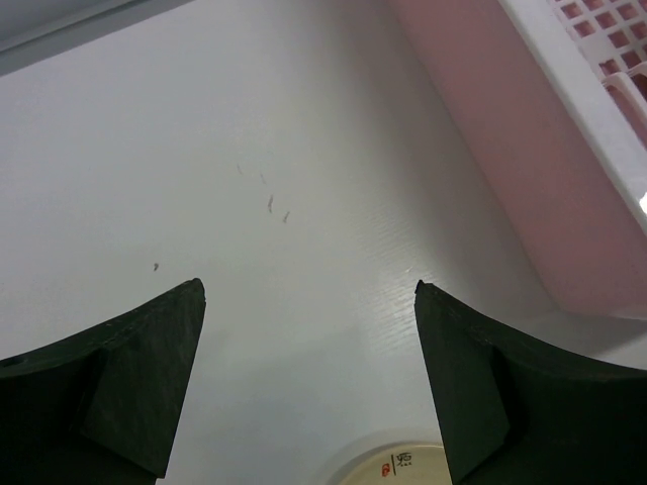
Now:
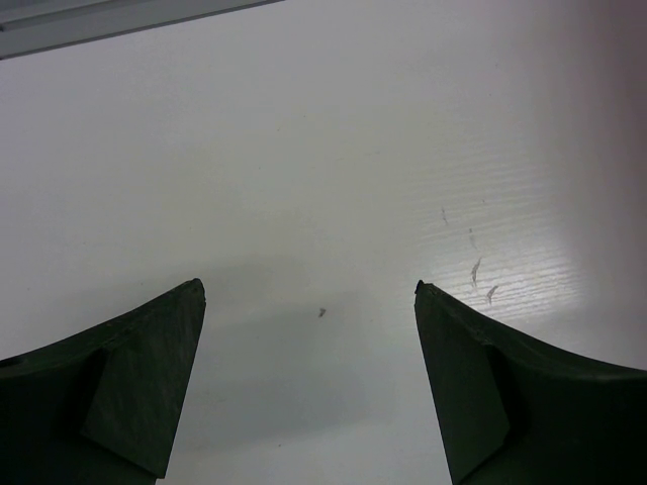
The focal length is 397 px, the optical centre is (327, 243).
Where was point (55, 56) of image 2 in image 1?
out of view
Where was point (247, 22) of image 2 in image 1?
[64, 63]
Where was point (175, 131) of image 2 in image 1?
[15, 157]
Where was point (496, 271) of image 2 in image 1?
[285, 200]
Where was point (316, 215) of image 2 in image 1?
[140, 194]
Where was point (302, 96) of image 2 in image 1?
[116, 108]
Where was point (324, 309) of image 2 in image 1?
[156, 263]
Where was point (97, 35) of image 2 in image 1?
out of view
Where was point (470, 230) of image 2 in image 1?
[260, 175]
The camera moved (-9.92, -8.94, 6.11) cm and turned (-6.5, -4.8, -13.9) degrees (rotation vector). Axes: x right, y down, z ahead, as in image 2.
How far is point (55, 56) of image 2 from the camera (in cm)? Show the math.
Match in image 1: out of view, so can't triangulate
Depth by eye ≈ 29.5 cm
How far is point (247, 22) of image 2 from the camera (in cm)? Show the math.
Match in image 1: (64, 63)
Lens distortion: small
With the camera's turn undone = (64, 63) rotated by (6.5, 4.8, 13.9) degrees = (150, -41)
Parallax in x = 150 - 247 = -97 px
Pixels from centre = 150 - 327 = -177 px
Depth = (focal length · move right - pixels from centre · move ahead) / parallax = (397 · (-9.92) - (-177) · 6.11) / (-97) = (-3938.24 - (-1081.47)) / (-97) = -2856.77 / (-97) = 29.5 cm
